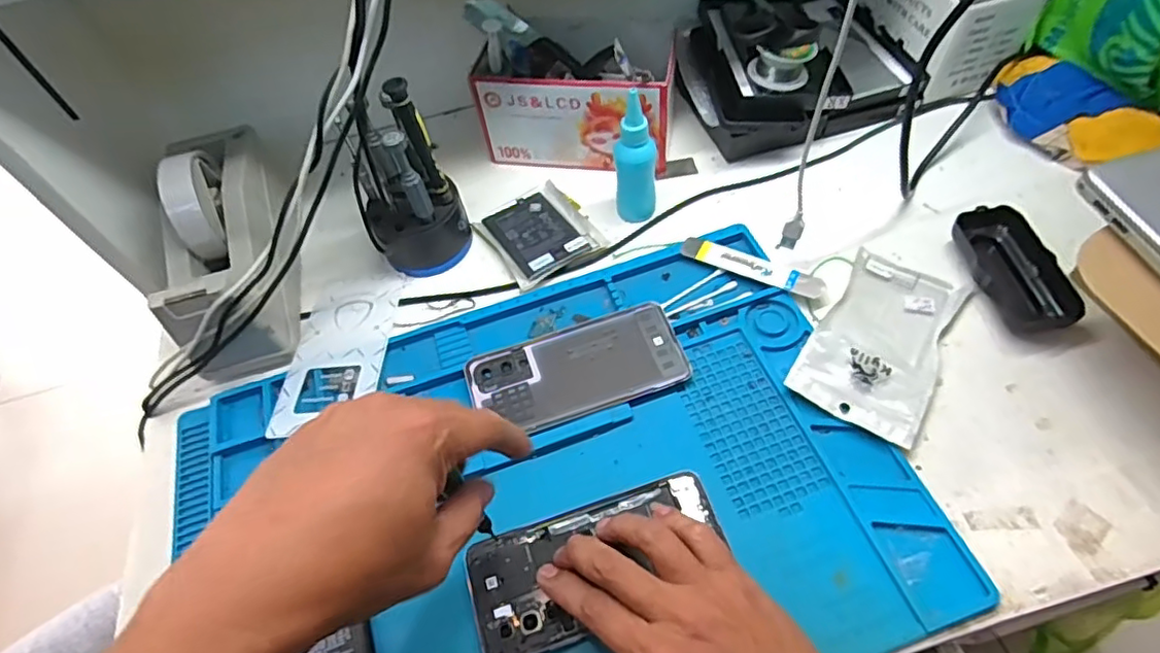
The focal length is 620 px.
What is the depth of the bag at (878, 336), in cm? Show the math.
Opposite edges: (912, 268), (844, 421)
True size across the line of sight ≈ 12.2 cm
Size in the image = √((912 − 844)² + (421 − 268)²) = 167 px
Depth = focal length × true size ÷ size in the image = 620 × 12.2 ÷ 167 = 45.3 cm
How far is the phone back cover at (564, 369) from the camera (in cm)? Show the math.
Opposite edges: (473, 404), (676, 337)
True size across the line of sight ≈ 15.9 cm
Size in the image = √((676 − 473)² + (404 − 337)²) = 214 px
Depth = focal length × true size ÷ size in the image = 620 × 15.9 ÷ 214 = 46.1 cm
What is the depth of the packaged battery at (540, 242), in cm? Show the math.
Opposite edges: (503, 262), (586, 216)
True size across the line of sight ≈ 8.5 cm
Size in the image = √((586 − 503)² + (262 − 216)²) = 95 px
Depth = focal length × true size ÷ size in the image = 620 × 8.5 ÷ 95 = 55.5 cm
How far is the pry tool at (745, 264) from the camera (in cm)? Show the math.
Opposite edges: (682, 244), (826, 292)
True size across the line of sight ≈ 12.2 cm
Size in the image = √((826 − 682)² + (292 − 244)²) = 152 px
Depth = focal length × true size ÷ size in the image = 620 × 12.2 ÷ 152 = 49.8 cm
